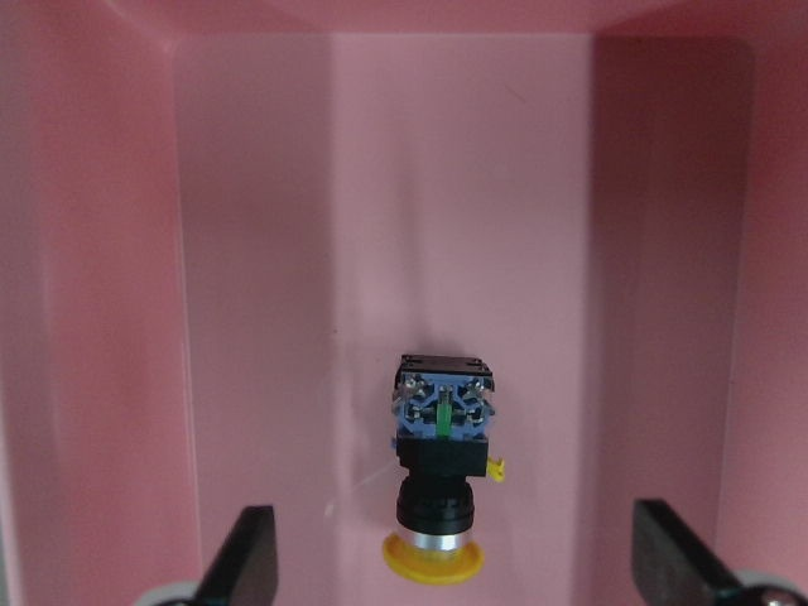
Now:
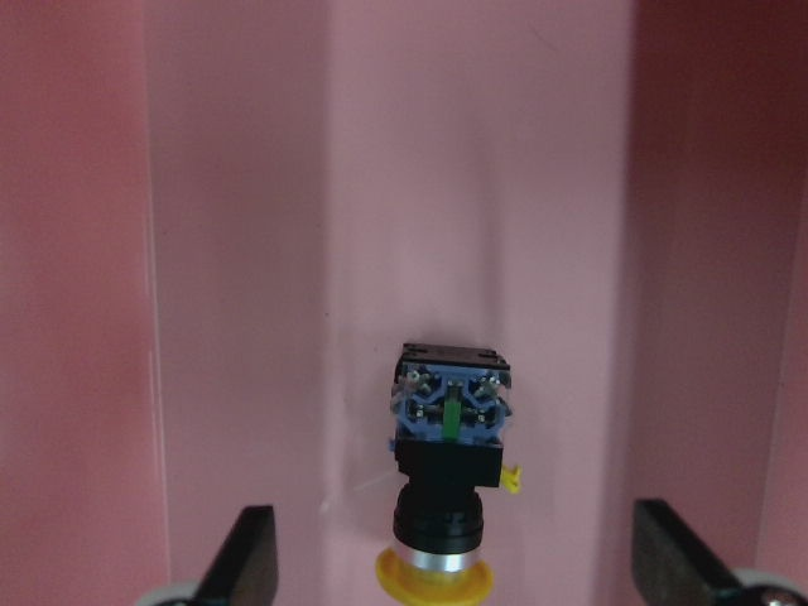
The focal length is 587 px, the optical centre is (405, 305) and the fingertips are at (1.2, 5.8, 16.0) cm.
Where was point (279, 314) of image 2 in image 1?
[294, 333]
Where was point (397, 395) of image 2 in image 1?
[397, 400]
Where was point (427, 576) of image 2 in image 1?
[426, 554]
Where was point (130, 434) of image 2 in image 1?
[168, 438]
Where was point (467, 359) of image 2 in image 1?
[456, 367]
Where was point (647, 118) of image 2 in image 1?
[606, 155]
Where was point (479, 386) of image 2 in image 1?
[466, 391]
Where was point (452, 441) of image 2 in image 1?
[445, 438]
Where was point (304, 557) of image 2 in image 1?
[320, 543]
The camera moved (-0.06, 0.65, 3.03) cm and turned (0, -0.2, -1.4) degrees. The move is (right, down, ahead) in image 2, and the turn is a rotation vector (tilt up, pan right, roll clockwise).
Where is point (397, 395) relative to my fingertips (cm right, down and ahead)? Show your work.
Match in image 1: (397, 400)
Lens distortion: small
Corrected for the turn = (397, 400) rotated by (0, 0.2, 1.4) degrees = (397, 400)
Parallax in y = 400 - 395 = 5 px, too small to triangulate
Depth: about 17.4 cm
Right of the camera = (x - centre x) * depth / focal length = (397 - 405) * 17.4 / 587 = -0.2 cm
Down from the camera = (y - centre y) * depth / focal length = (395 - 305) * 17.4 / 587 = 2.7 cm
From the fingertips = (right, down, depth) - fingertips = (-0.2, 2.7, 17.4) - (1.2, 5.8, 16.0) = (-1.4, -3.1, 1.4) cm
Is that point where the fingertips would close? no
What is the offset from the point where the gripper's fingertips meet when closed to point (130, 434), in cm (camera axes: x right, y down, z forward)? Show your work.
Match in image 1: (168, 438)
Lens distortion: small
Corrected for the turn = (168, 438) rotated by (0, 0.2, 1.4) degrees = (167, 432)
Parallax in x = 167 - 130 = 37 px
Pixels from centre = 167 - 405 = -238 px
Depth = (focal length * move right - pixels from centre * move ahead) / parallax = (587 * (-0.06) - (-238) * 3.03) / 37 = (-35.22 - (-721.14)) / 37 = 685.92 / 37 = 18.5 cm
Right of the camera = (x - centre x) * depth / focal length = (130 - 405) * 18.5 / 587 = -8.7 cm
Down from the camera = (y - centre y) * depth / focal length = (434 - 305) * 18.5 / 587 = 4.1 cm
From the fingertips = (right, down, depth) - fingertips = (-8.7, 4.1, 18.5) - (1.2, 5.8, 16.0) = (-9.9, -1.7, 2.5) cm
Is that point where the fingertips would close? no
